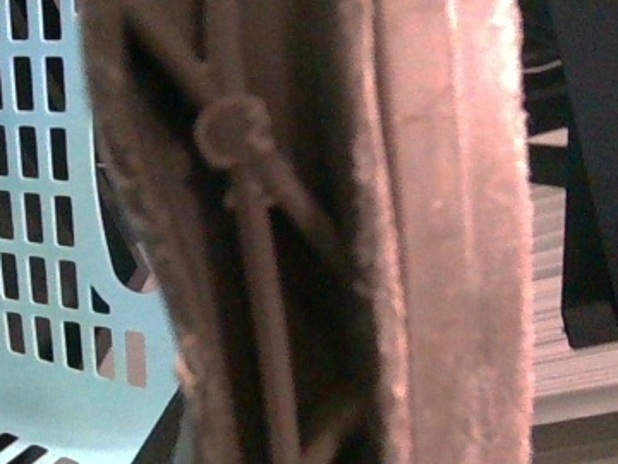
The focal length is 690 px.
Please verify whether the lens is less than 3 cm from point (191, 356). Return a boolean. false
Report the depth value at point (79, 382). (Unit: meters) 0.288
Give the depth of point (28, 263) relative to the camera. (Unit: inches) 11.1
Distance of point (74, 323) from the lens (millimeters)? 289
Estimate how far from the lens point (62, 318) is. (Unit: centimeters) 28.4
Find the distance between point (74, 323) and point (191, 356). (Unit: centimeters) 23.4
